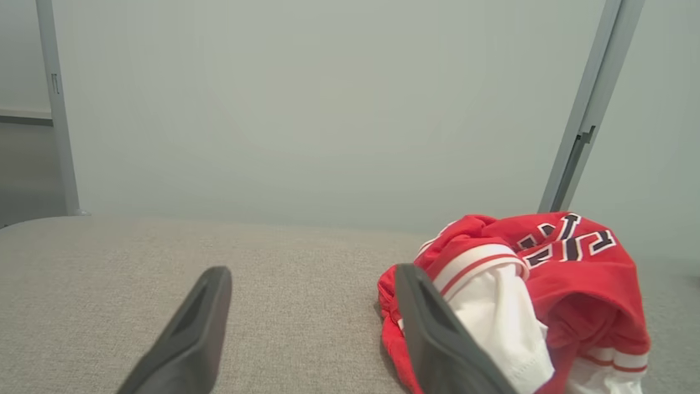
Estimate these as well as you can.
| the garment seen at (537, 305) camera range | 0.246 meters |
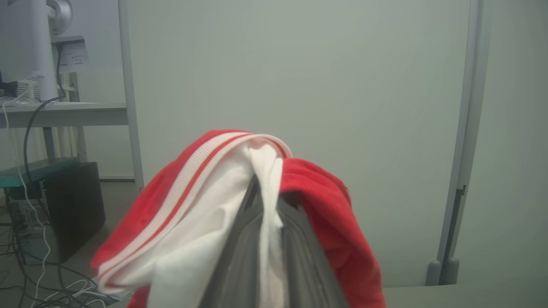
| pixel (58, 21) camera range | 0.679 meters |
